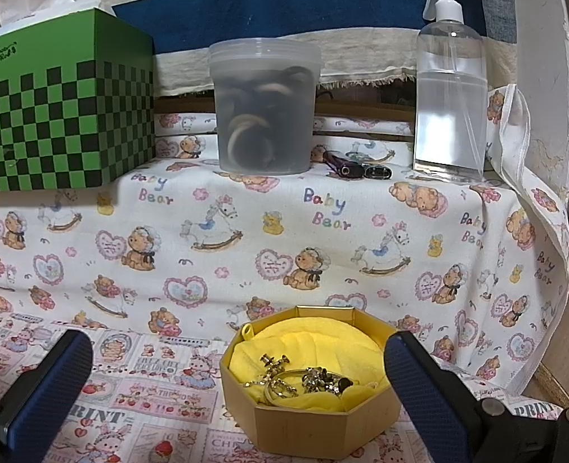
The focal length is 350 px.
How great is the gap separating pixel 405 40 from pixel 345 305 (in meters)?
0.254

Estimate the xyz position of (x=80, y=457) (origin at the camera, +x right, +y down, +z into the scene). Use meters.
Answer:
(-0.118, 0.139, 0.149)

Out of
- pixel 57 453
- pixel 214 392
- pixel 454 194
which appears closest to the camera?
pixel 57 453

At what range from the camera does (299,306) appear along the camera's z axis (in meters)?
0.278

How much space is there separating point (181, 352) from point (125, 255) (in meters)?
0.093

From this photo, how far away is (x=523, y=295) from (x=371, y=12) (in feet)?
1.008

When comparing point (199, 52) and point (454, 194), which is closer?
point (454, 194)

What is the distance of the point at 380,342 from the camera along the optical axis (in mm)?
244

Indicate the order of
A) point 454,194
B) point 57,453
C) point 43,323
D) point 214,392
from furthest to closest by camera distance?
point 43,323 → point 454,194 → point 214,392 → point 57,453

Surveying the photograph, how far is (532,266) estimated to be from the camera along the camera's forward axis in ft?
0.893

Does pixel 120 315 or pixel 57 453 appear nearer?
pixel 57 453

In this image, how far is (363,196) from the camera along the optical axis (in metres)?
0.247

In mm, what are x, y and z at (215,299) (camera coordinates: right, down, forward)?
(-56, 56, 274)

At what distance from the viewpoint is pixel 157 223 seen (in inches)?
9.95

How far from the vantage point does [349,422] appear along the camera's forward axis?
0.532 ft

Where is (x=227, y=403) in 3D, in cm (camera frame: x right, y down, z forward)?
(-3.7, 11.8, 21.4)

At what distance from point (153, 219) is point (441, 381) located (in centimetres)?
23.0

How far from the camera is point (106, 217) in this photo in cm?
24.6

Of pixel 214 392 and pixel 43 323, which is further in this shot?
pixel 43 323

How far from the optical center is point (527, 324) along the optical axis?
29.2 cm

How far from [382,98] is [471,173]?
16.2cm

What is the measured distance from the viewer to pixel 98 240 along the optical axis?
25.2 centimetres

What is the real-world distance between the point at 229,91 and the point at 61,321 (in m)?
0.267
